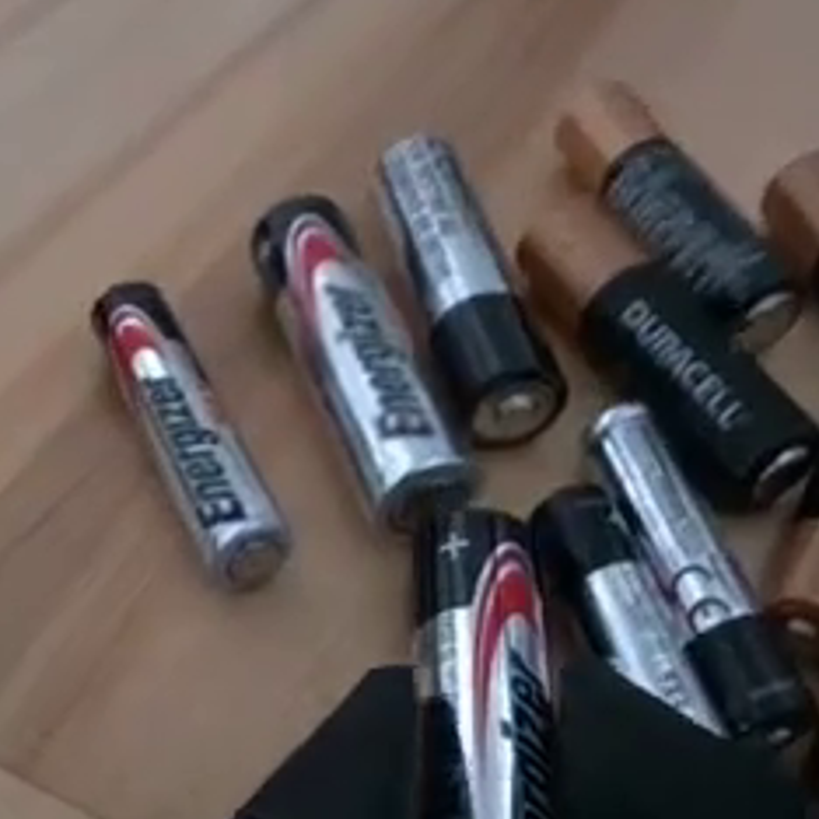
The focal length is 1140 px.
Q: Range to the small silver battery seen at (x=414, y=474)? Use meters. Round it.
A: 0.12 m
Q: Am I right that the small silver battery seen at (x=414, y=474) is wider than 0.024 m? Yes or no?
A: no
